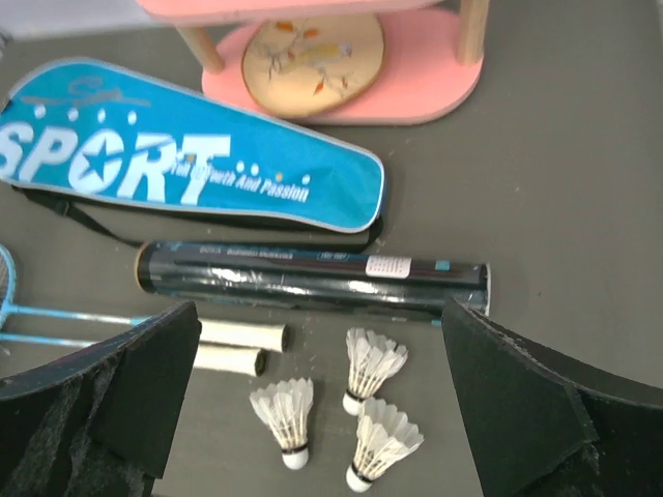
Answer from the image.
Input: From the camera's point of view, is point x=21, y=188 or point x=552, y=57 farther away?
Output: point x=21, y=188
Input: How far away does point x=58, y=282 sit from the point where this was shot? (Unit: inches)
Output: 22.6 in
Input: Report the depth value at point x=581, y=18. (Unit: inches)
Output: 20.7 in
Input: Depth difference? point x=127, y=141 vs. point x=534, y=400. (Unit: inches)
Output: 20.7 in
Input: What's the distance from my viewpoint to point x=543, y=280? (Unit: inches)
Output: 17.0 in
